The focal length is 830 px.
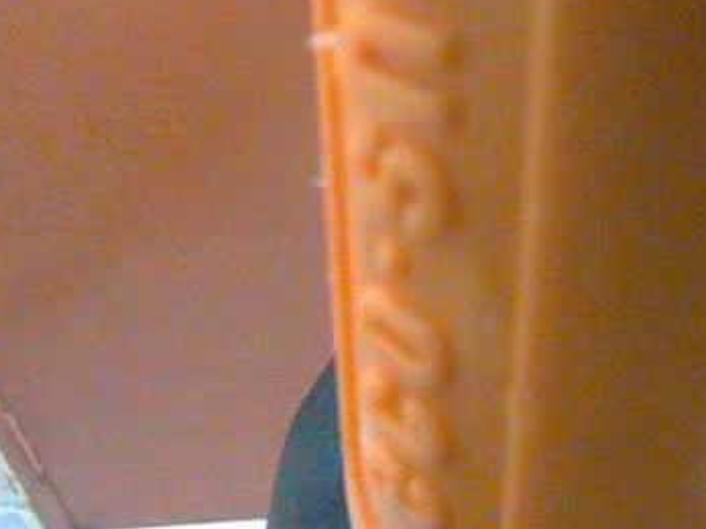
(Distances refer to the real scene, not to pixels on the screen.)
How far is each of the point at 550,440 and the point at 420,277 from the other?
0.049 feet

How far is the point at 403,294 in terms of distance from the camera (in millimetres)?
63

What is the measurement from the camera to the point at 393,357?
0.066 metres

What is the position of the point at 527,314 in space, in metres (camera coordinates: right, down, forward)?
(0.012, 0.003, 0.056)

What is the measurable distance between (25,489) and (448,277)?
46.95 inches

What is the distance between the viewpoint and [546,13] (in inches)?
1.84

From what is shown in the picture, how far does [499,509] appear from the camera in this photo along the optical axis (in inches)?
2.51

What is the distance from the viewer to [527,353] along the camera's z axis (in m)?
0.057

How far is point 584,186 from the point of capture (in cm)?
5.0

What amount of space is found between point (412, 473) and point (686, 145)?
1.40 inches

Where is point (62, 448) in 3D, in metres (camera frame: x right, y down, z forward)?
(-0.364, 0.232, 1.101)

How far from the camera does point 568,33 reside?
46 millimetres

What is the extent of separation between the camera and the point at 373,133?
0.194ft

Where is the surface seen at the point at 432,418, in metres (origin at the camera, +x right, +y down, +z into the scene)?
(0.006, 0.012, 0.065)

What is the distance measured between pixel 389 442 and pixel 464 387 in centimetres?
1.1

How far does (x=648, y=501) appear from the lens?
0.058 meters
